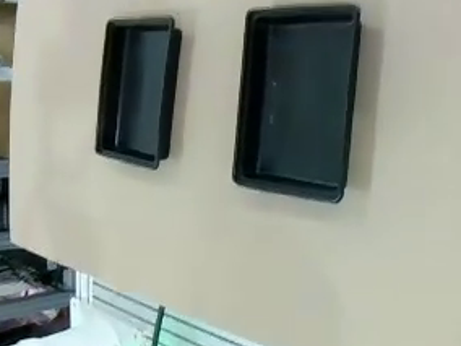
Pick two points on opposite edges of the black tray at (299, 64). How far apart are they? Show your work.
Real size ≈ 19.1 cm
Edges: (289, 193), (304, 7)
Size in pixels = √((304 - 289)² + (193 - 7)²) = 187 px
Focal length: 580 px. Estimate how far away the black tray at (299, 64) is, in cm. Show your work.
Depth = focal length × real size / size in pixels = 580 × 19.1 / 187 = 59.2 cm
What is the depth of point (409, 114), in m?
0.522
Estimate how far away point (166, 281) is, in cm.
76.7
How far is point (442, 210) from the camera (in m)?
0.513
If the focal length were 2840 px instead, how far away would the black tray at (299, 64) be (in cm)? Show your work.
Depth = focal length × real size / size in pixels = 2840 × 19.1 / 187 = 290.1 cm
